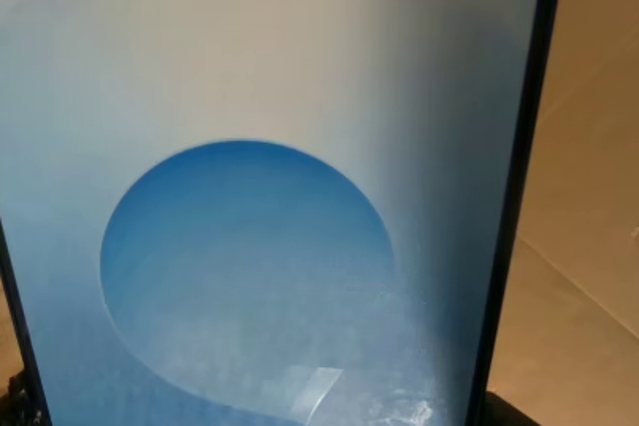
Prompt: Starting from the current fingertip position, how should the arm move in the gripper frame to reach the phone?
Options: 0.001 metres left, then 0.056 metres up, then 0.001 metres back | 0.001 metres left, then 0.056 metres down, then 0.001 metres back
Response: 0.001 metres left, then 0.056 metres up, then 0.001 metres back

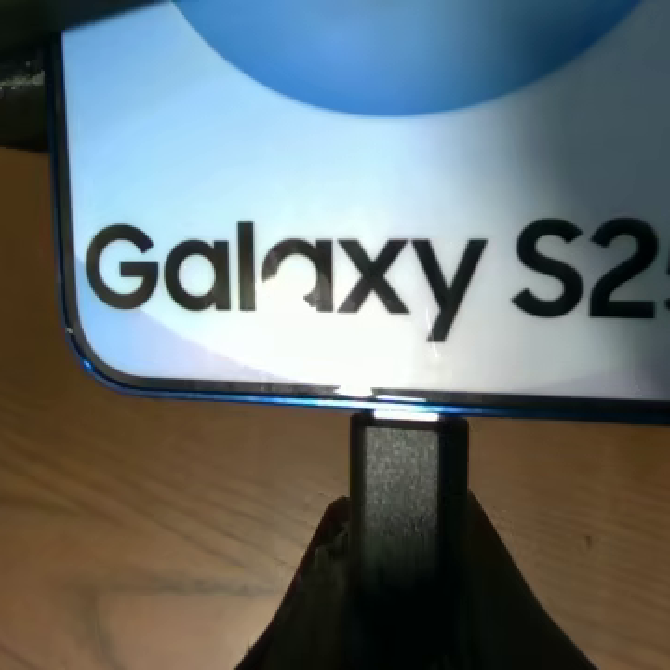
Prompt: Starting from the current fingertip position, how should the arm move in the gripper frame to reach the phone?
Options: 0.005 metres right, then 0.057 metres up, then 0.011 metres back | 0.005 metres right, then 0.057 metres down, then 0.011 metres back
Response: 0.005 metres right, then 0.057 metres up, then 0.011 metres back

